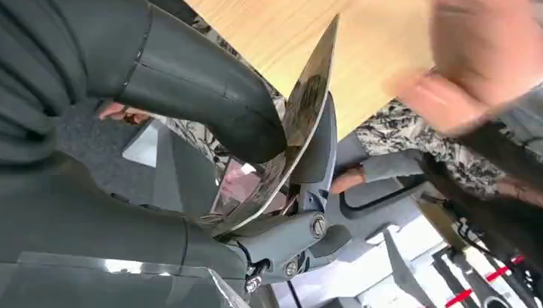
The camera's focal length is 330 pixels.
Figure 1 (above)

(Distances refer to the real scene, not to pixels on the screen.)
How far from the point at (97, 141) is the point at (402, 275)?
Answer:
295.9 cm.
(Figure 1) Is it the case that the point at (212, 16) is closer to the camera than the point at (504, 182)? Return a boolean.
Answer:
True
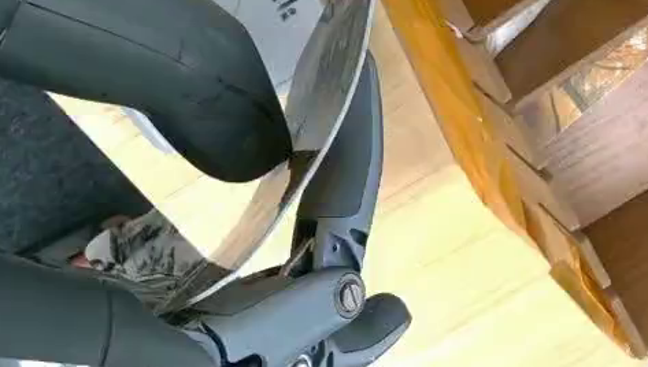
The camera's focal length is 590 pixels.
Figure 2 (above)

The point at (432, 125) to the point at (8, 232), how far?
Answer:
100.1 cm.
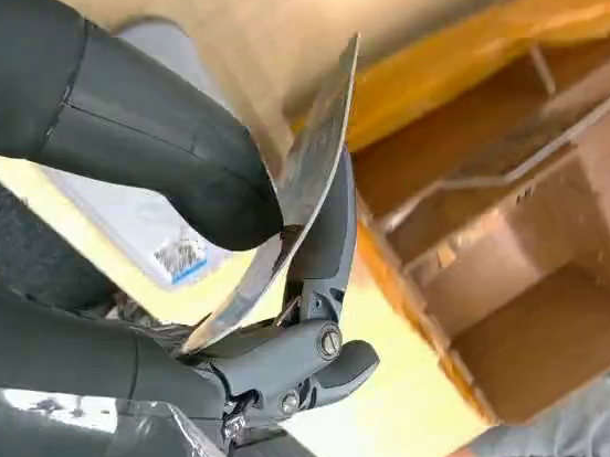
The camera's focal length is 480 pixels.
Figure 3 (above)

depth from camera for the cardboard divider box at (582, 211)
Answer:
24.9 cm.
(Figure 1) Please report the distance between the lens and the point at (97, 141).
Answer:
127.0 cm.
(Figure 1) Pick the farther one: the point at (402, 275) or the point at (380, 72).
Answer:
The point at (402, 275).
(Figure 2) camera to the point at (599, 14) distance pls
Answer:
19.6 cm.
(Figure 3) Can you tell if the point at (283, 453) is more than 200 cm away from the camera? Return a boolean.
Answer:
False
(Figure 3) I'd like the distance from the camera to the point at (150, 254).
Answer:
24.2 cm.
